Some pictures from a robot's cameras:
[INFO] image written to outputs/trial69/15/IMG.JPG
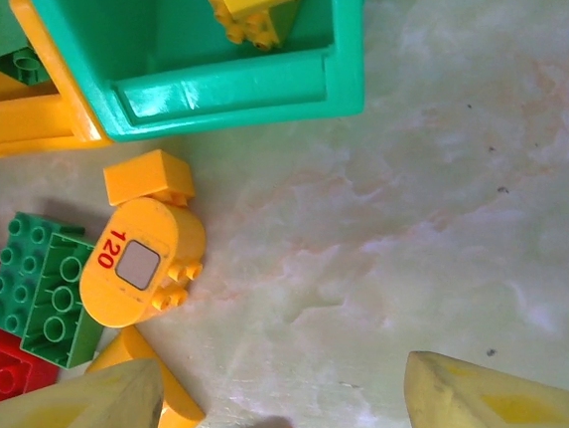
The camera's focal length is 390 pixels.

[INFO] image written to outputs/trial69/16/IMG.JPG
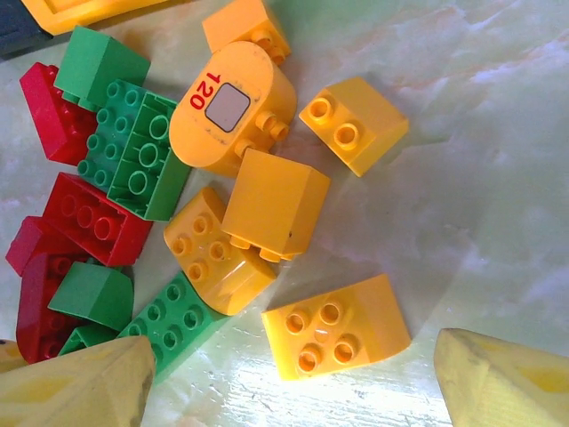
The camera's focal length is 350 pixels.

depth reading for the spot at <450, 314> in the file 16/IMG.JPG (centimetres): 14.5
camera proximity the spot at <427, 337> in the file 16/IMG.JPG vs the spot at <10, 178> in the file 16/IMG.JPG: spot at <427, 337> in the file 16/IMG.JPG
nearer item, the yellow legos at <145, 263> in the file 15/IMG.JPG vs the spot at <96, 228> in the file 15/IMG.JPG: yellow legos at <145, 263> in the file 15/IMG.JPG
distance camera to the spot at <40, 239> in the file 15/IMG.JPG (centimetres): 20.3
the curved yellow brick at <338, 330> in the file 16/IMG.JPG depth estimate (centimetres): 14.2
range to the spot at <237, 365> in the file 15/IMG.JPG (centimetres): 19.3
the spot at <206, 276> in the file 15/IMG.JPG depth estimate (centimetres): 20.1
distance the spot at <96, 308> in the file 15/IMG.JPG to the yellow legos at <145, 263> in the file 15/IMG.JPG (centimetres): 3.3
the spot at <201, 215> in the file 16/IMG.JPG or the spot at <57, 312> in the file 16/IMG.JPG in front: spot at <201, 215> in the file 16/IMG.JPG
